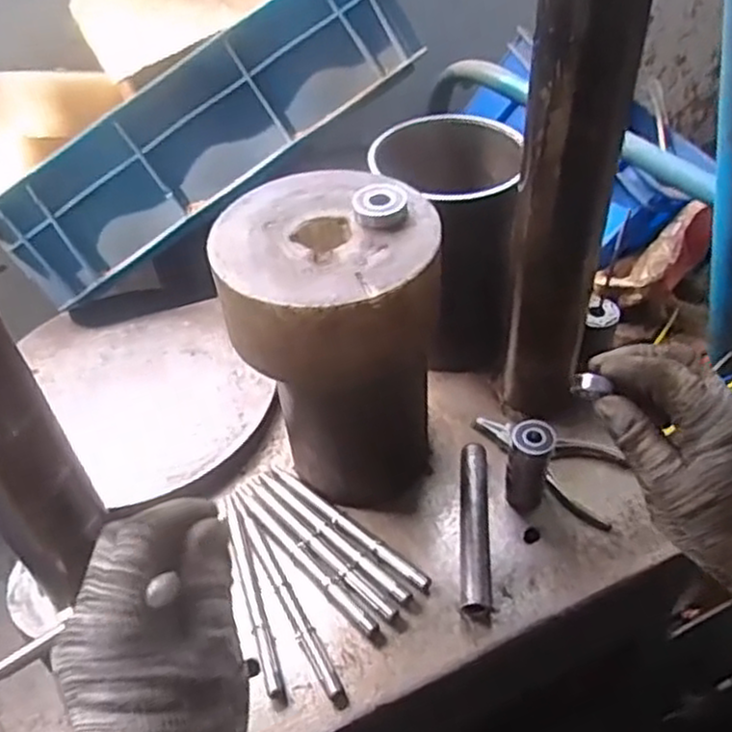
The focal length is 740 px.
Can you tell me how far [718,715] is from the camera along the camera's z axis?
725mm

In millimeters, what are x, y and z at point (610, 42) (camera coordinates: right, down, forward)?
(140, -185, 430)

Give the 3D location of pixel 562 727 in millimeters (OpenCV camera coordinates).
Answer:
(237, 438, 880)

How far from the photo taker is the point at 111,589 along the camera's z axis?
327 mm

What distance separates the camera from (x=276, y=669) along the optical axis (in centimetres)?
49.0

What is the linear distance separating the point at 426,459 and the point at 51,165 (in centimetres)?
42.3

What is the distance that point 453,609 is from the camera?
0.523 meters

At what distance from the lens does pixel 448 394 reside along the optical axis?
0.662m

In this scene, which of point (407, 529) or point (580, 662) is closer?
point (407, 529)

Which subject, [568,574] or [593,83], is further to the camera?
[568,574]

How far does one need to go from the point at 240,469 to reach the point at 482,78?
0.521 metres

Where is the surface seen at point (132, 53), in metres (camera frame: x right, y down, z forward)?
(-0.208, -0.278, 0.675)

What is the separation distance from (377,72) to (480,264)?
224mm

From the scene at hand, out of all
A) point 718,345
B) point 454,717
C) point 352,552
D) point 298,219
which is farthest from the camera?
point 454,717

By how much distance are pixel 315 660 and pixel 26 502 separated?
0.211 m

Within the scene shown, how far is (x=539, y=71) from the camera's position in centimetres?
45.2

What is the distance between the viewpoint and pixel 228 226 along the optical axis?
1.600ft

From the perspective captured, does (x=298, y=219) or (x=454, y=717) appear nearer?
(x=298, y=219)

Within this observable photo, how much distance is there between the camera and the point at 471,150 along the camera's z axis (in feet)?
2.150

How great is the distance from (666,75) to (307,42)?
0.889m

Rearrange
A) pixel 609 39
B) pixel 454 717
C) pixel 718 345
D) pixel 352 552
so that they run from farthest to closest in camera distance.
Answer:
pixel 454 717 → pixel 718 345 → pixel 352 552 → pixel 609 39

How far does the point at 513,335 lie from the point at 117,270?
1.256 feet

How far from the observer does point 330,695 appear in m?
0.478
